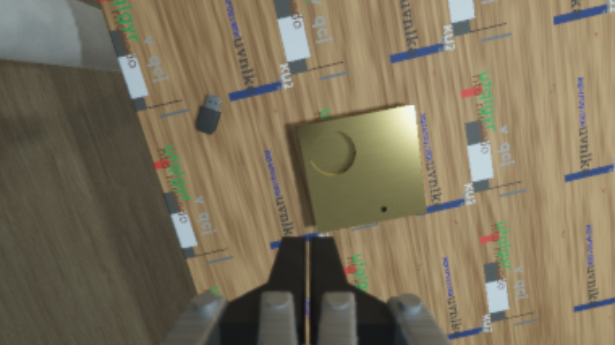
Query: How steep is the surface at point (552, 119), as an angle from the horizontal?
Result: Approx. 0 degrees
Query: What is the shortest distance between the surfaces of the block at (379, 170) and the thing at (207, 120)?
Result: Approx. 70 mm
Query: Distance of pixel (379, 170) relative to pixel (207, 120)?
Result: Approx. 161 mm
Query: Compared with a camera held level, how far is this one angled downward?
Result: Approx. 77 degrees
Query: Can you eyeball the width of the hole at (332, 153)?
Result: Approx. 41 mm
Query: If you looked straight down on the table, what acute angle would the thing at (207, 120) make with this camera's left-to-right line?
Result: Approx. 70 degrees
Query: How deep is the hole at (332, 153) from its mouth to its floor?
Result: Approx. 10 mm
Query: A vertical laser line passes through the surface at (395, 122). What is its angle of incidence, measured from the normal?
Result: Approx. 0 degrees
